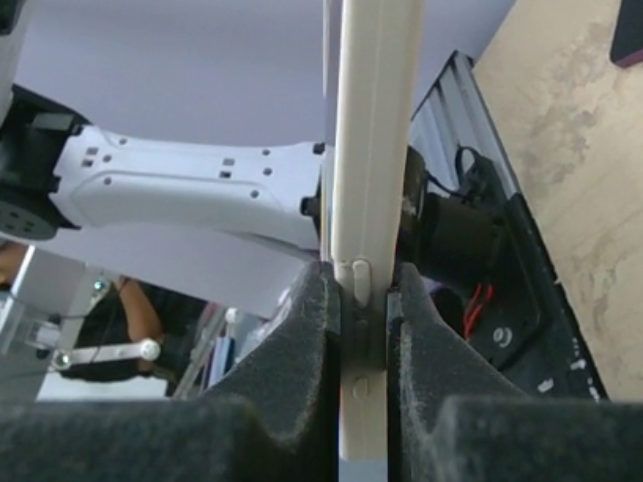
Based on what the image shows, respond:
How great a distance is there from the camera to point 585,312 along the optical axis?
0.410 metres

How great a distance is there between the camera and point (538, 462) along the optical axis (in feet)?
0.107

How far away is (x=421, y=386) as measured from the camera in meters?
0.081

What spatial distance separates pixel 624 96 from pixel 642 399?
203 millimetres

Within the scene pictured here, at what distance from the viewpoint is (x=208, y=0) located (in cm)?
68.4

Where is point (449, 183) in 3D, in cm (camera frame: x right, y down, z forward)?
(12.2, -5.5, 63.9)

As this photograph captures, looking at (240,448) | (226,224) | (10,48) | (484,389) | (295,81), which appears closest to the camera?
(240,448)

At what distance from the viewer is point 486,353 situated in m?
0.481

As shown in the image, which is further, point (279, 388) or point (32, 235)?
point (32, 235)

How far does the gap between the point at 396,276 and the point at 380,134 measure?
0.107 ft

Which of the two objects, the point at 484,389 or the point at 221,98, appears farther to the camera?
the point at 221,98

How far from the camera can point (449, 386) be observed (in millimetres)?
82

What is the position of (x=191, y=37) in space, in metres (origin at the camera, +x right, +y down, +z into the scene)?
(-0.134, -0.212, 0.710)

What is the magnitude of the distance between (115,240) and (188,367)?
809 mm

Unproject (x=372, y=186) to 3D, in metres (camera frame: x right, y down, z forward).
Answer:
(0.009, -0.009, 0.113)

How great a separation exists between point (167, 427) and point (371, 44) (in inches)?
2.95

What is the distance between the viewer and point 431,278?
50.9cm

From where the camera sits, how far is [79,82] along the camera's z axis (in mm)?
751

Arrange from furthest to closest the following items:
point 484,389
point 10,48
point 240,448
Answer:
point 10,48 → point 484,389 → point 240,448

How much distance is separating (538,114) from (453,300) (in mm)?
165

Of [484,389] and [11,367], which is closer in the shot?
[484,389]

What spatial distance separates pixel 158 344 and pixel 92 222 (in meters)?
1.287

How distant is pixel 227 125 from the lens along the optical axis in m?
0.780
